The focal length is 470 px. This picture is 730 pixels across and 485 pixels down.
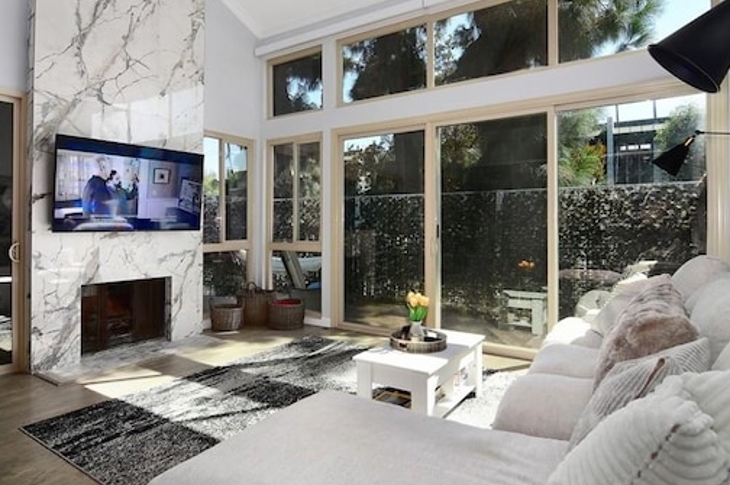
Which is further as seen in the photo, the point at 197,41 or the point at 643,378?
the point at 197,41

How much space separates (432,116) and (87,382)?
378cm

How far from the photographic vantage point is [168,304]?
4658 millimetres

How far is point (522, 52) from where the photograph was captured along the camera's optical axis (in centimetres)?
423

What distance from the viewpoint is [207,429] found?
8.89ft

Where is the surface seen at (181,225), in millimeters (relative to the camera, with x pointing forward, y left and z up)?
(4636, 1854, 177)

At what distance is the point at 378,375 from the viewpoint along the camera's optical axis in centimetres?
279

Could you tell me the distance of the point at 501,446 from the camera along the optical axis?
5.18 ft

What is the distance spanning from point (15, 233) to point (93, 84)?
141 centimetres

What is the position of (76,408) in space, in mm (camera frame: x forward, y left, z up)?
(2969, 1865, -1072)

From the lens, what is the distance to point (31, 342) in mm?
3584

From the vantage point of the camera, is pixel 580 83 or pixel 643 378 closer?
pixel 643 378

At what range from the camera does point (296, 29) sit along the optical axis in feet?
17.7

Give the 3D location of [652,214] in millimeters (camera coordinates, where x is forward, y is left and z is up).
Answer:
(3745, -2200, 217)

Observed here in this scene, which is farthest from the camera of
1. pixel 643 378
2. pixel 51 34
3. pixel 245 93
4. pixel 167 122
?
pixel 245 93

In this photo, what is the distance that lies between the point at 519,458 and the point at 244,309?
14.2 ft

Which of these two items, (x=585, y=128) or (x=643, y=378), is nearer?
(x=643, y=378)

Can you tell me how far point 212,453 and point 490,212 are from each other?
11.4ft

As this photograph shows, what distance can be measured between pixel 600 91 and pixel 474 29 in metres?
1.33

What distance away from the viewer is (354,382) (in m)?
3.57

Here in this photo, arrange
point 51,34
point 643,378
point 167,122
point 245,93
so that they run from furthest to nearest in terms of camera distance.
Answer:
point 245,93 > point 167,122 > point 51,34 > point 643,378

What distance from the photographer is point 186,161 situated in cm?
463

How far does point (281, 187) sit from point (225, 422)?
347 cm
